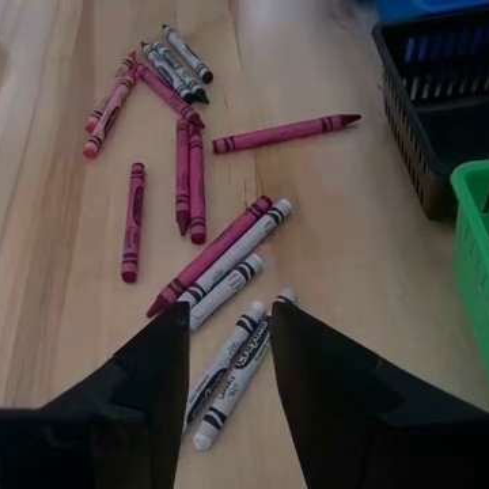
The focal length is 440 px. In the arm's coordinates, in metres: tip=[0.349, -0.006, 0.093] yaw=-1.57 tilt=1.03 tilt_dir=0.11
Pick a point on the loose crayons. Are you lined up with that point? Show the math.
Loose crayons: pixel (184, 204)
Spot straight below the gripper: (262, 434)
Gap right in the picture ≈ -0.032 m
Gap up in the picture ≈ 0.122 m
Picture right, in the arm's axes = (cos(yaw), sin(yaw)) = (cos(-1.57), sin(-1.57)) = (0.001, -1.000)
Picture up, in the arm's axes = (-sin(yaw), cos(yaw)) = (1.000, 0.001)
Move = gap right * picture right + gap up * picture up = -0.032 * (0.001, -1.000) + 0.122 * (1.000, 0.001) = (0.122, 0.032) m
New position = tip + move = (0.349, -0.006) + (0.122, 0.032) = (0.471, 0.026) m
Length of the move = sqrt(0.122^2 + 0.032^2) = 0.126 m
Lined up (within 0.02 m)? 0.126 >= 0.02, so no
